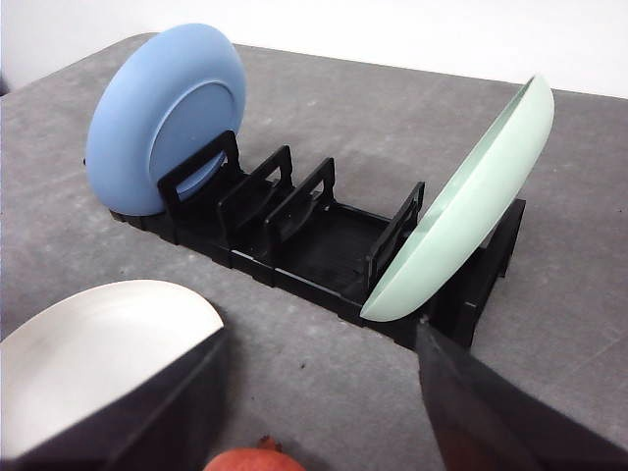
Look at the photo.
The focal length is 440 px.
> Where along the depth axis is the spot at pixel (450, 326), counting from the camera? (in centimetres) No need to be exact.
About 32 cm
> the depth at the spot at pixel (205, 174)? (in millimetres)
About 481 mm
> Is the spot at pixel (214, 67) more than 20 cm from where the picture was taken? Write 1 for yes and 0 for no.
1
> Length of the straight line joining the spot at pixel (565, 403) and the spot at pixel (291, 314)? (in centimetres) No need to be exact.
About 21 cm
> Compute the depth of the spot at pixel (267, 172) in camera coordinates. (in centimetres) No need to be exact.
About 43 cm
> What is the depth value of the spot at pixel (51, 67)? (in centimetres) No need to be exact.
About 125 cm
